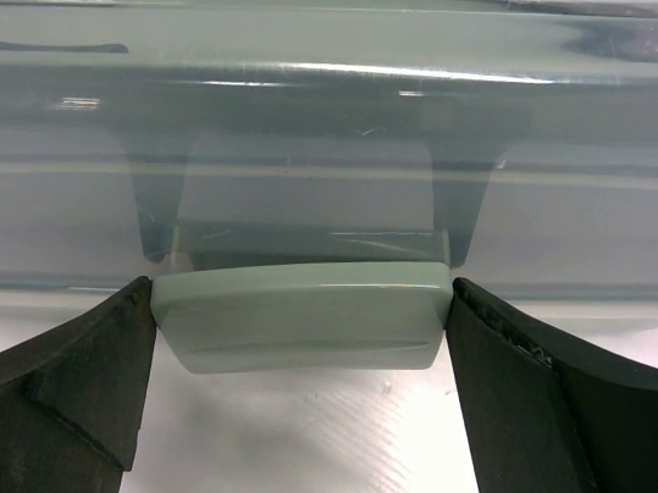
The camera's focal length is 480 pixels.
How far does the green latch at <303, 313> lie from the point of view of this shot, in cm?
12.8

